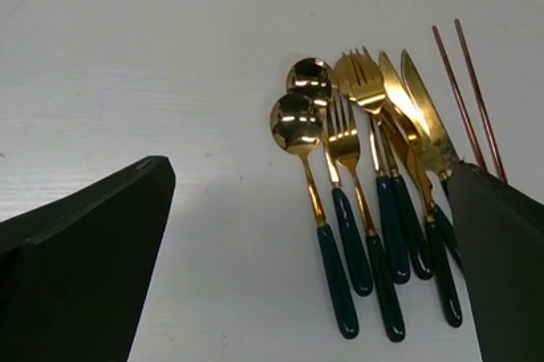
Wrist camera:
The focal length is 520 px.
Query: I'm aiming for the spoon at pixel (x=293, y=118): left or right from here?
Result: Left, no doubt.
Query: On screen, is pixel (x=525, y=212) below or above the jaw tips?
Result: In the image, pixel (x=525, y=212) is below the jaw tips.
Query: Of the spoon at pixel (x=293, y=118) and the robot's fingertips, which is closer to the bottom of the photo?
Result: The robot's fingertips are nearer the bottom of the photo than the spoon at pixel (x=293, y=118).
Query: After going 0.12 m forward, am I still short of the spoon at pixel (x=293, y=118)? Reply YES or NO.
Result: YES
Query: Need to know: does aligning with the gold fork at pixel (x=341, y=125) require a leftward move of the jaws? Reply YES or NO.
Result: NO
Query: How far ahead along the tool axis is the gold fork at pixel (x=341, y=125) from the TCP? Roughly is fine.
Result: Still 0.17 m.
